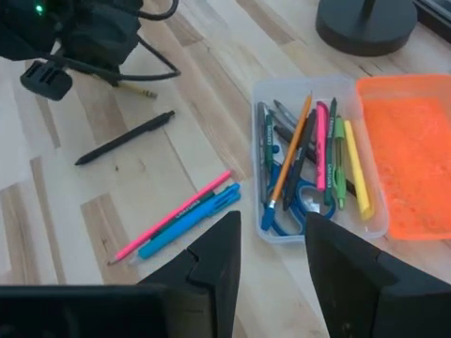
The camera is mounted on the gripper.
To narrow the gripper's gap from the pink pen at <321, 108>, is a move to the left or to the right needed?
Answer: Right.
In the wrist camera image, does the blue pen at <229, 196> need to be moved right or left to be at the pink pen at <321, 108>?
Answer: Right.
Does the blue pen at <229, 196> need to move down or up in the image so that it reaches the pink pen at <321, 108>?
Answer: Up.
